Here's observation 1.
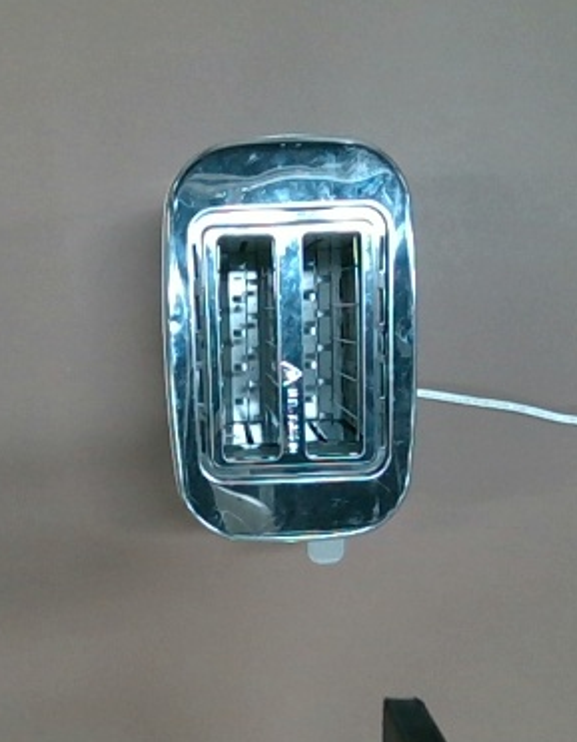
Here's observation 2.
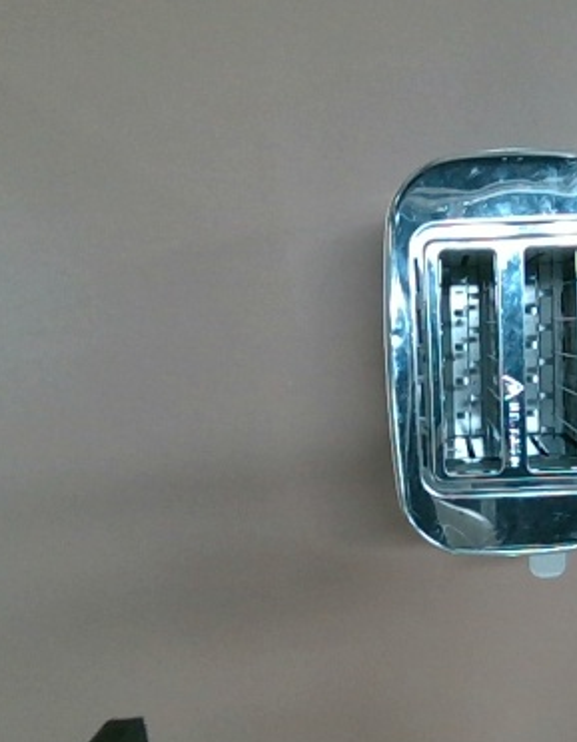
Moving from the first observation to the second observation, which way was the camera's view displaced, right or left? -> left
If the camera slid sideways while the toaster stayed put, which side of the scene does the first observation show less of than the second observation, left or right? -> left
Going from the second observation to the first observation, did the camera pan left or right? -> right
